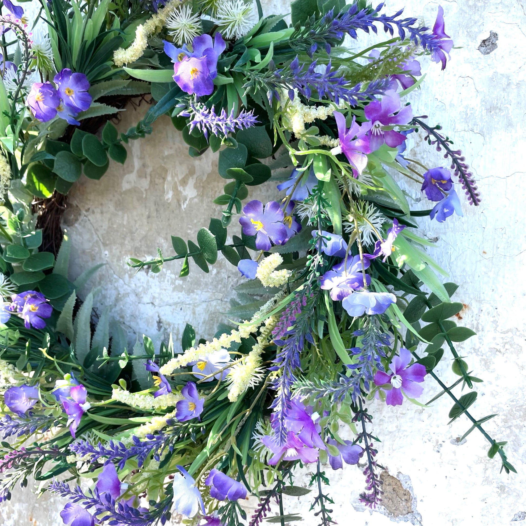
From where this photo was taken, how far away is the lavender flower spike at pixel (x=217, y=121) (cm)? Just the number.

58.1

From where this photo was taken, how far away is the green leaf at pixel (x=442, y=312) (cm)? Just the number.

62.0

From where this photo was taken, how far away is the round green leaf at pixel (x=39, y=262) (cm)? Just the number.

72.5

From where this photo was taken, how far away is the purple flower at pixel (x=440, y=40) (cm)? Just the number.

58.6

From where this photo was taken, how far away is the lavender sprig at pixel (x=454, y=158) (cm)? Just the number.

59.1

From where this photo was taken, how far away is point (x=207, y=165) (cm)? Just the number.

74.8

